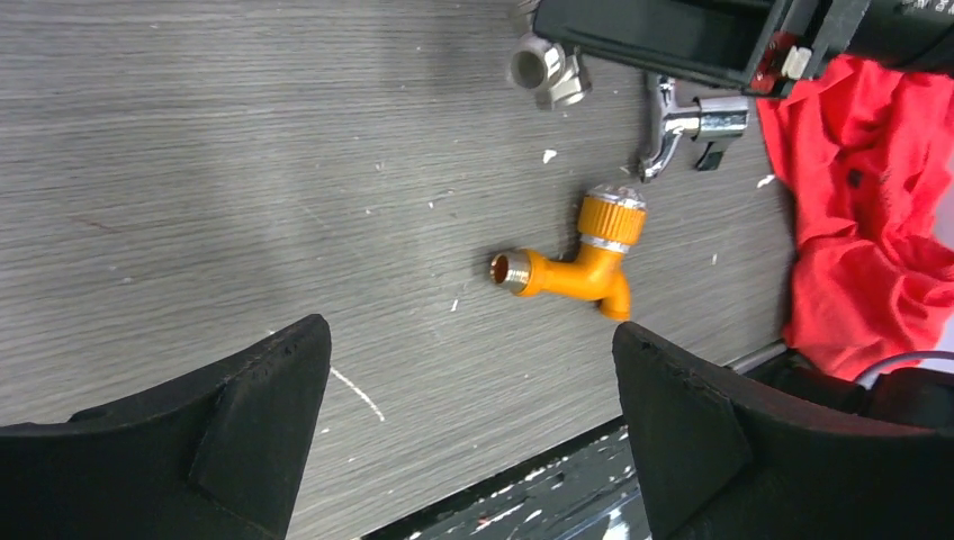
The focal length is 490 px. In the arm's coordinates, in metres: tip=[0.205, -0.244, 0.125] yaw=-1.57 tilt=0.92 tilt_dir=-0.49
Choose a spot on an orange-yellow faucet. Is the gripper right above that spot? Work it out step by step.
Orange-yellow faucet: at (587, 280)
Where the gripper would land: (354, 290)
Error right in the picture ≈ 0.134 m
Error up in the picture ≈ 0.000 m
Picture right, in the arm's axes = (cos(yaw), sin(yaw)) = (cos(-1.57), sin(-1.57)) = (0.001, -1.000)
Picture up, in the arm's axes = (-sin(yaw), cos(yaw)) = (1.000, 0.001)
Move = error right × picture right + error up × picture up = 0.134 × (0.001, -1.000) + 0.000 × (1.000, 0.001) = (0.000, -0.134) m
Target = tip + move = (0.205, -0.244) + (0.000, -0.134) = (0.205, -0.378) m
Distance to move = √(0.000² + (-0.134)²) = 0.134 m
Lined up (within 0.02 m)? 0.134 ≥ 0.02, so no
